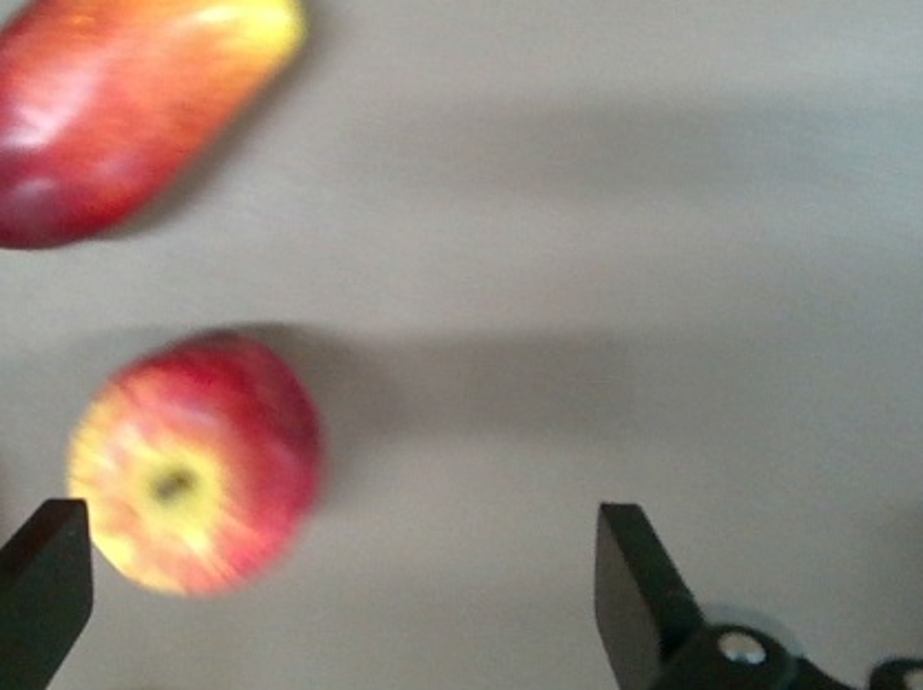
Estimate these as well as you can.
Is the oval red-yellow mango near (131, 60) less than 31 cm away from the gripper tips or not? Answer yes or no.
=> Yes.
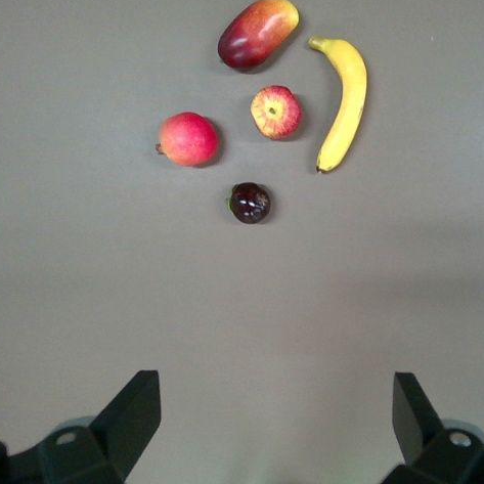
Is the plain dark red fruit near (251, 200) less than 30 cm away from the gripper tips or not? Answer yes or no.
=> No.
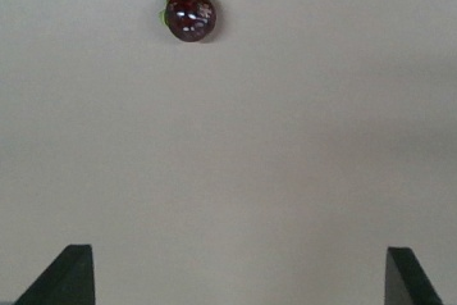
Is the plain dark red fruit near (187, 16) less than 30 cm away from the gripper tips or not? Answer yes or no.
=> No.
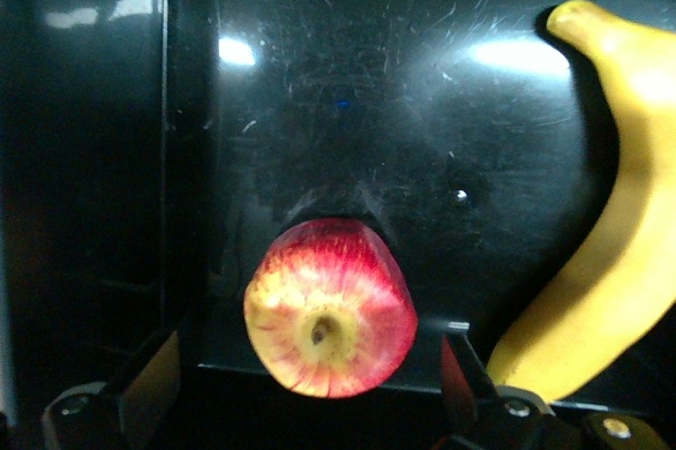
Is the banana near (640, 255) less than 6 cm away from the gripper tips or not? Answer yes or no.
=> No.
